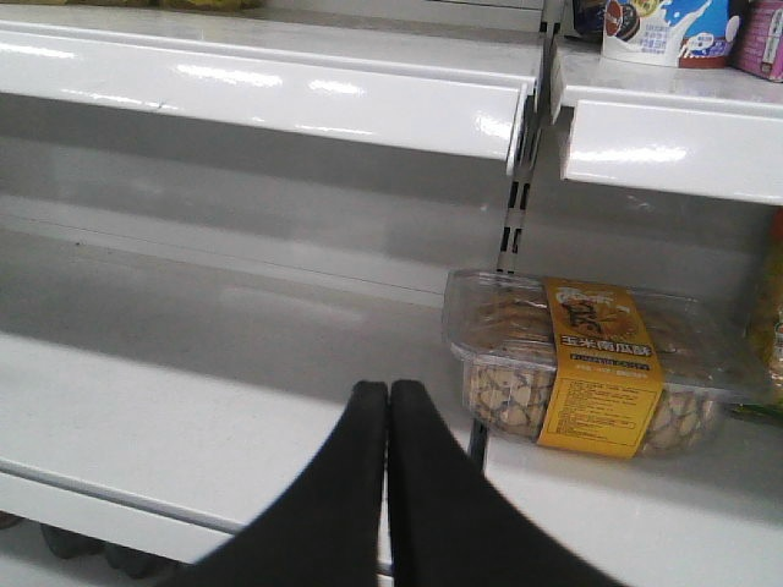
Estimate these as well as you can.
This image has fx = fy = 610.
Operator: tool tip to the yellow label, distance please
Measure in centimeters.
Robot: 34.9 centimetres
